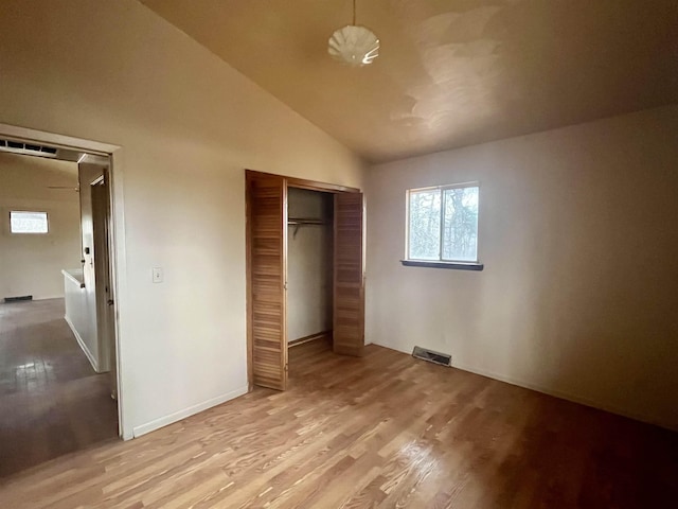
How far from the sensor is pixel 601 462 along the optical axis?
2006 millimetres

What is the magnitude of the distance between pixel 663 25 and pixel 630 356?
231 centimetres

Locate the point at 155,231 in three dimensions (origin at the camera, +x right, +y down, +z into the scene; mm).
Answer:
(-1389, -172, 2332)

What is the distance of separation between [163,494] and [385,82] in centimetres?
313

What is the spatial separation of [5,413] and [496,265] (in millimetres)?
4568

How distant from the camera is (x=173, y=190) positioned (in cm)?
240

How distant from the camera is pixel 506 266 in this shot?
3.12m

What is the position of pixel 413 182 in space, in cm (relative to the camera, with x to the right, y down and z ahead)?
(92, -88, 380)

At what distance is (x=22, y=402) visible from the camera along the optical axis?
2709 mm

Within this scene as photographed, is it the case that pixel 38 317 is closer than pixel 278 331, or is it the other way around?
pixel 278 331

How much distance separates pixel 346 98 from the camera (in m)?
2.78

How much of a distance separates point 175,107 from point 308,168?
1.39 meters

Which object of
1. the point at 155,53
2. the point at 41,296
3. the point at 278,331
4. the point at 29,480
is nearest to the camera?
the point at 29,480

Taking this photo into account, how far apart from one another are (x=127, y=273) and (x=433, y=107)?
278cm

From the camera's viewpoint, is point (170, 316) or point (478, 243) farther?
point (478, 243)

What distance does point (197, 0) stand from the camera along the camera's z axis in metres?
2.06

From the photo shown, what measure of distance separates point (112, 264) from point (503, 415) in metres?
3.25

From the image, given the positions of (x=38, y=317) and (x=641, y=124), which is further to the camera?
(x=38, y=317)

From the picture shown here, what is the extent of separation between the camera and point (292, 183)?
10.5 feet

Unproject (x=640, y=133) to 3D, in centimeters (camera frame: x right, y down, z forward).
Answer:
(236, -95, 242)

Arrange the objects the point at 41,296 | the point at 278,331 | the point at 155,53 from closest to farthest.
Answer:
the point at 155,53, the point at 278,331, the point at 41,296

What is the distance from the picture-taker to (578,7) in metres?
1.64

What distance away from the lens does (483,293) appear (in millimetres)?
3279
